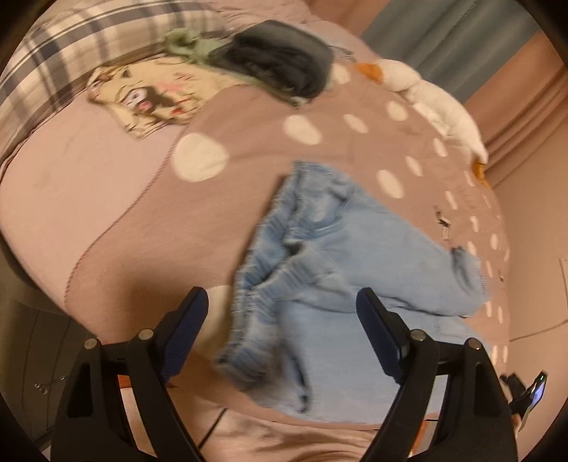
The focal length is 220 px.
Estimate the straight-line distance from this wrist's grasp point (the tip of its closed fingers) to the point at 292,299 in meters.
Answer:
0.056

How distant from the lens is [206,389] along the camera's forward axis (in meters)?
0.136

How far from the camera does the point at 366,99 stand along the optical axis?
0.480m

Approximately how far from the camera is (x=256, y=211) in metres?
0.230

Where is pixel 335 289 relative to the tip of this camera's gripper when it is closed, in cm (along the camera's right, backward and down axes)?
(4.8, -6.6, 1.9)

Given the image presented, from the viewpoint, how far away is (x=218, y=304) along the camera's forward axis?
17.4cm

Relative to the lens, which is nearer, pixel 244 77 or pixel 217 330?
pixel 217 330

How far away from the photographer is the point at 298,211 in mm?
213

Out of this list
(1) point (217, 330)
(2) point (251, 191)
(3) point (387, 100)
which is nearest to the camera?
(1) point (217, 330)

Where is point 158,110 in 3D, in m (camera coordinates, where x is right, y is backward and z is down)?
(-0.165, -0.217, -0.159)

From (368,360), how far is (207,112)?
362 mm

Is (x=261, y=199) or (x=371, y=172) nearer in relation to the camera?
(x=261, y=199)

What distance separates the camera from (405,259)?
0.921 feet

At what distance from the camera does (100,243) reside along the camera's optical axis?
14.6 centimetres

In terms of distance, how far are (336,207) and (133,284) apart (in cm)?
22.6

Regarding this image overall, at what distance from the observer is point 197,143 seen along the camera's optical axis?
23.3 centimetres

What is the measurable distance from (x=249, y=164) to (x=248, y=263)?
13.4 cm

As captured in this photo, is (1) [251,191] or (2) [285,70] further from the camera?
(2) [285,70]

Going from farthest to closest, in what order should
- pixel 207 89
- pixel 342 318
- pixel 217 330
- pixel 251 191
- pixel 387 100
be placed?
1. pixel 387 100
2. pixel 207 89
3. pixel 251 191
4. pixel 342 318
5. pixel 217 330

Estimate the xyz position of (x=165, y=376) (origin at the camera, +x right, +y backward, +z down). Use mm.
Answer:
(-43, -57, 52)

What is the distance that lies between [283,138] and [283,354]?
0.280 meters

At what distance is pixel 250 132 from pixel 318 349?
28.1 centimetres

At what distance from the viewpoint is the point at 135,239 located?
0.538 ft

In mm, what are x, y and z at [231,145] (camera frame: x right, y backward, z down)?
(-67, -257, -110)

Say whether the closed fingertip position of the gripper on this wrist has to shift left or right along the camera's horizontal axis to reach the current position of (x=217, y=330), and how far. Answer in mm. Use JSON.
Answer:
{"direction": "left", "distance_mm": 56}

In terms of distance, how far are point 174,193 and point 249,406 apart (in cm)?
21.3

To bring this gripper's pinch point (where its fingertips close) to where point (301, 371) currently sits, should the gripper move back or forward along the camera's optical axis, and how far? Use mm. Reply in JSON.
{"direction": "forward", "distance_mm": 31}
